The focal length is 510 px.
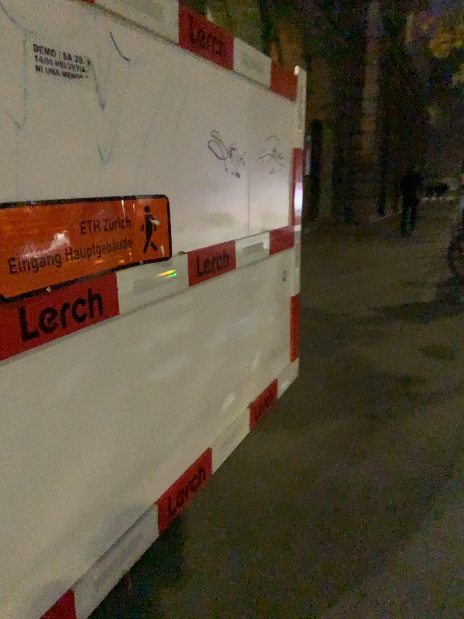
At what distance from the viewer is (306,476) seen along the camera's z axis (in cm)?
255

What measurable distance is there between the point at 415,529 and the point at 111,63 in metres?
2.14

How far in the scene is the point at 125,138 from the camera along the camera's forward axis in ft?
5.70

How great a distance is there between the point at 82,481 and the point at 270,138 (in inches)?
87.1

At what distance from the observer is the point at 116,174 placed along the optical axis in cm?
172

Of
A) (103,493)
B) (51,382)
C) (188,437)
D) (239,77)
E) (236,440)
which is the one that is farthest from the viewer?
(236,440)

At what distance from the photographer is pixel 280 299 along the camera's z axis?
3.46m

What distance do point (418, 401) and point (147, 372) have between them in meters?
2.15

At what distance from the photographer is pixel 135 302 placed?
1898mm

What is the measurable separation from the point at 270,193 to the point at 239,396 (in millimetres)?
1239

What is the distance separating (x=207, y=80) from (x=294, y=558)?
6.64 feet

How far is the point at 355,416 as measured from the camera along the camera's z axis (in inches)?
126

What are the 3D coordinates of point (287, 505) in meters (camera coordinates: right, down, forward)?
(0.26, 0.92, 2.32)

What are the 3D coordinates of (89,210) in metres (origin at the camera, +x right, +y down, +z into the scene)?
(-0.44, -0.29, 1.58)

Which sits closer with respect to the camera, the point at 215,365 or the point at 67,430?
the point at 67,430

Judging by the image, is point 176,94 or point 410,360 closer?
point 176,94

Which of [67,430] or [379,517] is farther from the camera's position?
[379,517]

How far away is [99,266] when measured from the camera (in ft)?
5.21

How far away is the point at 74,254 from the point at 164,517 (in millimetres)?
1234

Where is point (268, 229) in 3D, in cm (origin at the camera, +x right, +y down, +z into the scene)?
(23, -45, 314)

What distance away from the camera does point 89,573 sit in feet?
4.64

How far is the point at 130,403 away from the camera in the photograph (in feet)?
6.22

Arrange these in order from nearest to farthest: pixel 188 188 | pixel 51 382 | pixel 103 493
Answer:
1. pixel 51 382
2. pixel 103 493
3. pixel 188 188
